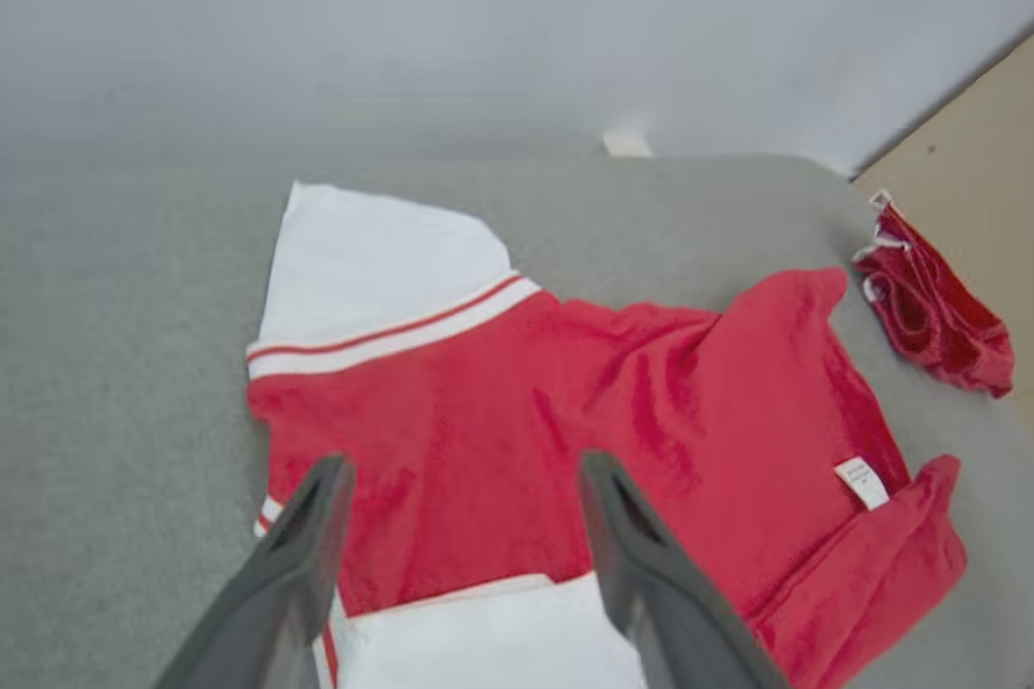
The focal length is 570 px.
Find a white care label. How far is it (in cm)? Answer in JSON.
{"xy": [855, 471], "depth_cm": 34.0}
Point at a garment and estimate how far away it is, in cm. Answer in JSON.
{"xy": [447, 375], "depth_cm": 26.6}
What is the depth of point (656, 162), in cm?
47.2
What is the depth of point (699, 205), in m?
0.46
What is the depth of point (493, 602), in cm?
20.6
